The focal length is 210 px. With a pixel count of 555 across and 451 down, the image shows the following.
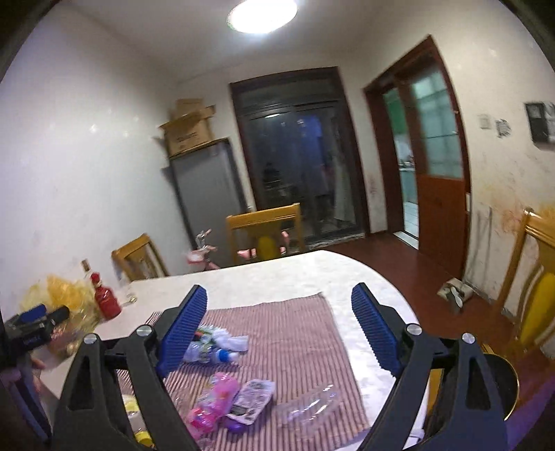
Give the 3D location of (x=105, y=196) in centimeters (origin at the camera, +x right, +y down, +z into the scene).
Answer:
(-111.0, -20.8, 99.7)

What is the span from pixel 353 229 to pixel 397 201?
2.594ft

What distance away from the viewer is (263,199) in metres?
2.802

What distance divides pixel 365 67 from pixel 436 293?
2961 millimetres

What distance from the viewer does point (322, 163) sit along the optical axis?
2800mm

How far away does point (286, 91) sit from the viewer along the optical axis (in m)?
2.450

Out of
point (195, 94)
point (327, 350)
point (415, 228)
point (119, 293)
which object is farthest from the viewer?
point (415, 228)

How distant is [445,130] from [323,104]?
1.681m

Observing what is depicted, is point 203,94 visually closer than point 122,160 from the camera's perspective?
No

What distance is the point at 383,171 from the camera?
8.524 feet

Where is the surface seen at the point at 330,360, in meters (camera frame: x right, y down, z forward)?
(0.097, 0.259, 0.351)

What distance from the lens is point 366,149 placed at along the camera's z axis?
2562 mm

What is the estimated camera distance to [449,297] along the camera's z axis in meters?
1.206

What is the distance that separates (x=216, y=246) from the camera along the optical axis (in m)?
2.080

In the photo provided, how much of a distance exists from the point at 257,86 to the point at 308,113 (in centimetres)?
79.5

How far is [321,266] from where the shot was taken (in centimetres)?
76.0

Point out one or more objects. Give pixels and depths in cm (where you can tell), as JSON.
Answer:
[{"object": "blue cap", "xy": [223, 355], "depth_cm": 37.6}, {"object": "pink wrapper", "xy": [215, 402], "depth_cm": 24.9}, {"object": "striped mat", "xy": [295, 333], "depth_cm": 45.5}, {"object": "clear plastic bottle", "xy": [309, 406]}, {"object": "white printed packet", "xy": [252, 399], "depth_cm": 27.7}, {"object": "red bottle", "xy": [106, 302], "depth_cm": 59.7}]

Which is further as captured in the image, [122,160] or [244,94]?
[244,94]
